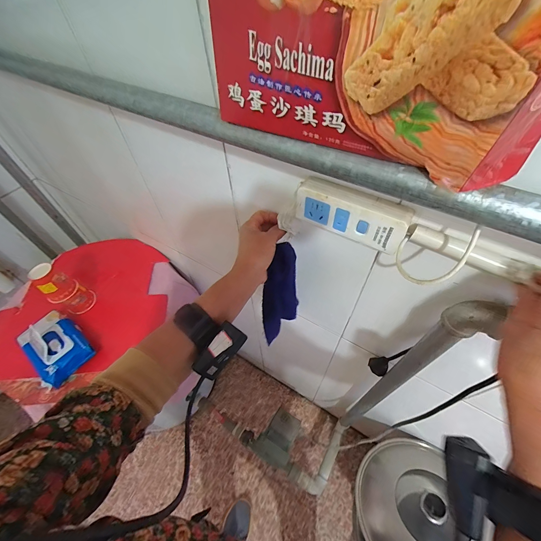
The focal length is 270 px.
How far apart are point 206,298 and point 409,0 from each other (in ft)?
1.049

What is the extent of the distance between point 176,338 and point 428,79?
33.3 cm

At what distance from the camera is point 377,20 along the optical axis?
0.509 feet

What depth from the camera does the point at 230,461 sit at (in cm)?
106.4

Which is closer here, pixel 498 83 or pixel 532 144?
pixel 498 83

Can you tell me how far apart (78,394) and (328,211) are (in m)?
0.330

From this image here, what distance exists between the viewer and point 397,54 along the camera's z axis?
0.527 ft

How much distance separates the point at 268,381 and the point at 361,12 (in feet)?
4.148

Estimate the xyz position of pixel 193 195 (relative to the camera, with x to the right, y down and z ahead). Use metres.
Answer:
(-0.230, -0.223, 0.805)

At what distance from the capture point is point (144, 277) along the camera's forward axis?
0.814 metres

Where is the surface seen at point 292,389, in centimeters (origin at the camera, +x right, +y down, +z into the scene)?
(10.0, 53.3, 121.2)

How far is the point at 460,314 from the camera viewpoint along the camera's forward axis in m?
0.322

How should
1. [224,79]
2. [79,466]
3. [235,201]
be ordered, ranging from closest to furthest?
[79,466], [224,79], [235,201]

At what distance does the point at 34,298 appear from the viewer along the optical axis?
72.7 centimetres

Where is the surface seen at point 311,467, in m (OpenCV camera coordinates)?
(0.159, 0.762, 1.041)

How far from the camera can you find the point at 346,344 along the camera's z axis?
636 millimetres

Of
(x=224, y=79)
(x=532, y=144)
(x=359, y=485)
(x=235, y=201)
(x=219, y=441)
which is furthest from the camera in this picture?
(x=219, y=441)

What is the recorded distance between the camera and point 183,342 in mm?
333

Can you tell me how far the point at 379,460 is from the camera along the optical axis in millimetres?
747

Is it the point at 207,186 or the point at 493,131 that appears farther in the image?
the point at 207,186

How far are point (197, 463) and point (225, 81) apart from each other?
1.263 metres

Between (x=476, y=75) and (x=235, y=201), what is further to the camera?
(x=235, y=201)
